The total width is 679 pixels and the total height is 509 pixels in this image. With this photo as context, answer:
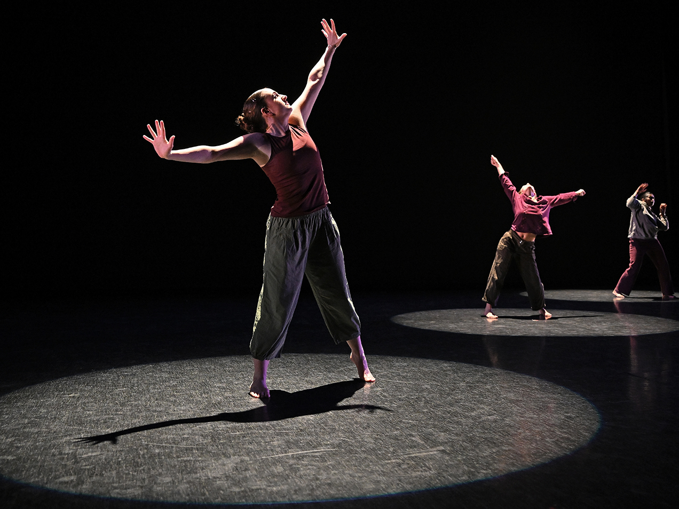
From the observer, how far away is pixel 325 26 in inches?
133

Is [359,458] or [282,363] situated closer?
[359,458]

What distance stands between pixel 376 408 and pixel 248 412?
0.52 metres

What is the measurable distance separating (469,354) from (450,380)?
0.79 m

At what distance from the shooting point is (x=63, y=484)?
1.86 metres

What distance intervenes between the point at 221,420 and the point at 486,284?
25.6 ft

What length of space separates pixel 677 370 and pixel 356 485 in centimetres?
230

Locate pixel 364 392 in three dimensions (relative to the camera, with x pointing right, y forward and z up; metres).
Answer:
(0.11, 2.98, -0.62)

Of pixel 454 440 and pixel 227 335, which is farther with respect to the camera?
pixel 227 335

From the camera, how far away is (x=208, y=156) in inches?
105

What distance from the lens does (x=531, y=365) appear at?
359 cm

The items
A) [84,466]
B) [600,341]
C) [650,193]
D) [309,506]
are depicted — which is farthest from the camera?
[650,193]

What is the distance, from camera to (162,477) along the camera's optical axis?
1910mm

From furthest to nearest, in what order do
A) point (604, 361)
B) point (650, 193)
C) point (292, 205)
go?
point (650, 193)
point (604, 361)
point (292, 205)

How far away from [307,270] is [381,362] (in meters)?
0.87

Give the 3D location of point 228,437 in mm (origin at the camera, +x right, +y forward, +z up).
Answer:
(-391, 2313, -643)

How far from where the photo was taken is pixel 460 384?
3.11 m

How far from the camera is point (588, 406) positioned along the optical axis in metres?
2.69

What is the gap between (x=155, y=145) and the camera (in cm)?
266

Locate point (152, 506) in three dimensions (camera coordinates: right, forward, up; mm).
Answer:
(-483, 1697, -650)

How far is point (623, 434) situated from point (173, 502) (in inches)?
60.5

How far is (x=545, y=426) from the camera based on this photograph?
7.91 feet

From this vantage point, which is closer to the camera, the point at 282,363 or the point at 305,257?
the point at 305,257
